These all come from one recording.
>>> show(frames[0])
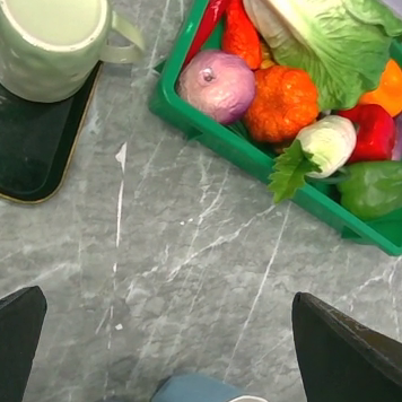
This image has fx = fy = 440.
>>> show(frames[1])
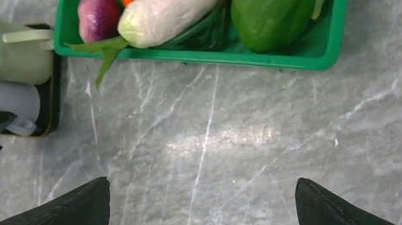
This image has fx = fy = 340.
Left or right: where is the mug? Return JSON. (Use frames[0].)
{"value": "left"}

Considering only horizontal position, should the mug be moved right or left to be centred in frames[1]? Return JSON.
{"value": "right"}

